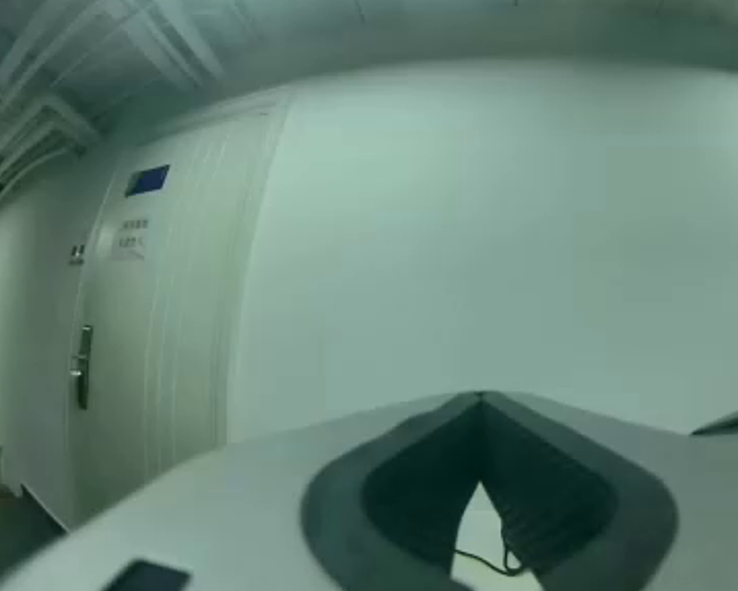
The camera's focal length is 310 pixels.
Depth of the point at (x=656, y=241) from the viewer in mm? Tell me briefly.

534 mm, roughly.

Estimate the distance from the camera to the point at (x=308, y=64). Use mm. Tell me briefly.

It's 1034 mm away.

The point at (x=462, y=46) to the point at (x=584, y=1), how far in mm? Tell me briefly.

approx 611 mm

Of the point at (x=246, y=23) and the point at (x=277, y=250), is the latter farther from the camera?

Nope.

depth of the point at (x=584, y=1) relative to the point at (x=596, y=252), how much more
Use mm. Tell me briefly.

About 102 mm.

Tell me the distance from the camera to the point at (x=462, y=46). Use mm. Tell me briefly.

The camera is 835 mm from the point at (x=462, y=46).

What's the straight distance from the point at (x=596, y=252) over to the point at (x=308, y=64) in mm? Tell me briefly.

The distance is about 1200 mm.

